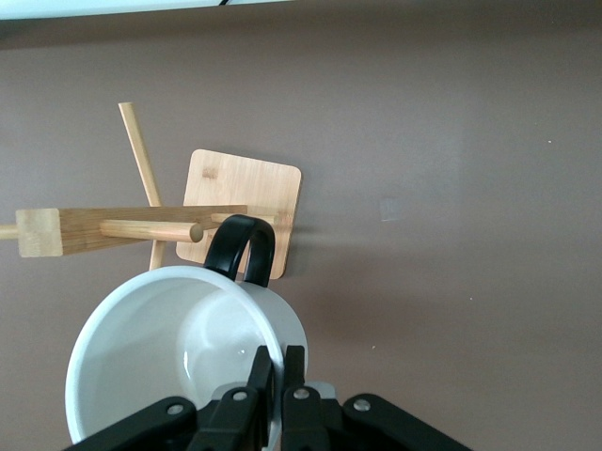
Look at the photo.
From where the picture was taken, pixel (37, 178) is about 0.555 m away.
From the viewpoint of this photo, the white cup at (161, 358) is 0.191 m away.
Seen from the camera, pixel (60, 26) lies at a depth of 0.532 m.
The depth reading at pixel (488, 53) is 0.457 m.
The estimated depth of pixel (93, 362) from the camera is 0.163 m.
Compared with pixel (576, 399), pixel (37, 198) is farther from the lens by 0.086 m.
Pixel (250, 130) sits 0.503 m from the camera.
